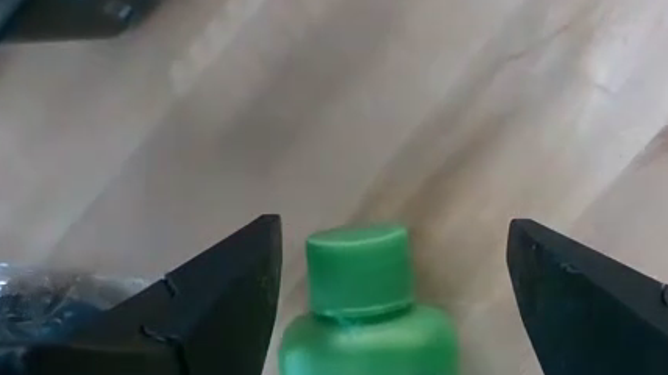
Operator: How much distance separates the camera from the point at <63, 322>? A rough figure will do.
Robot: 12 centimetres
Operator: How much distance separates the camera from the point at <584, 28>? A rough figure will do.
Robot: 11 centimetres
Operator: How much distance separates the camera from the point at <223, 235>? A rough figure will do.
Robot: 12 centimetres
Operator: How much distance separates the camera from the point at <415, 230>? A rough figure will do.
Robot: 12 centimetres
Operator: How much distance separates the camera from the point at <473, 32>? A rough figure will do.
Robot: 11 centimetres
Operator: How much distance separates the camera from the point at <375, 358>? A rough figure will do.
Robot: 10 centimetres
